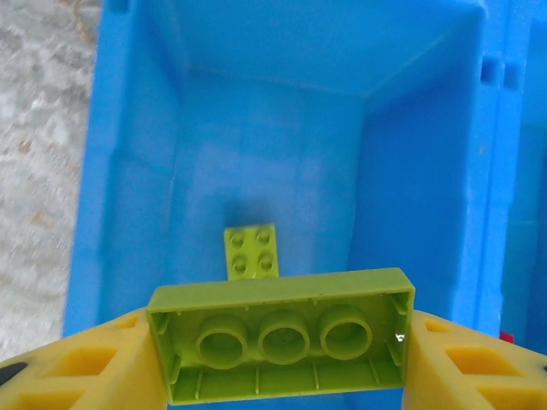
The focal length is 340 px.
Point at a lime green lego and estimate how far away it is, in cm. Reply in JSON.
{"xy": [329, 332], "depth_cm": 8.6}
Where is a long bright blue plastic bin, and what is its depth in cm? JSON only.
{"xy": [338, 121], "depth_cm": 23.6}
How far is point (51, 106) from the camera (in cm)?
21.2
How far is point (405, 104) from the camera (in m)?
0.18
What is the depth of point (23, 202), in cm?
21.0
